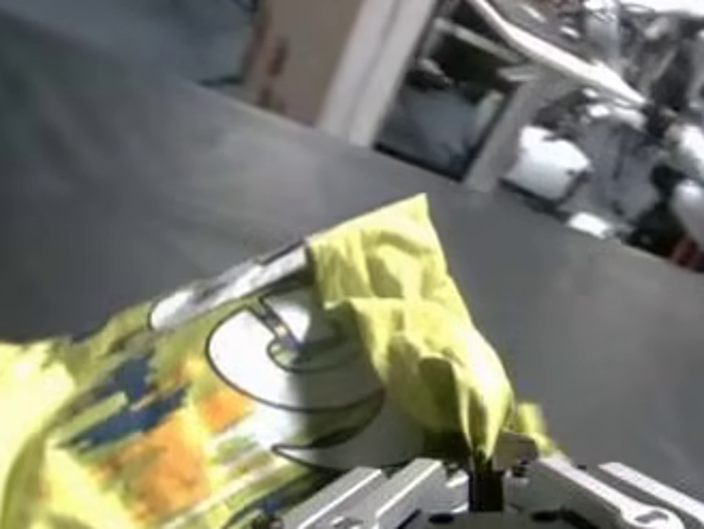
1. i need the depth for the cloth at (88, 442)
26 cm
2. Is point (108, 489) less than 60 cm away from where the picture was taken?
Yes
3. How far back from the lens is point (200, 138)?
52 cm
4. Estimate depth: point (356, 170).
59 cm
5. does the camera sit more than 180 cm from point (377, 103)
No
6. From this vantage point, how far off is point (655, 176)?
213 cm
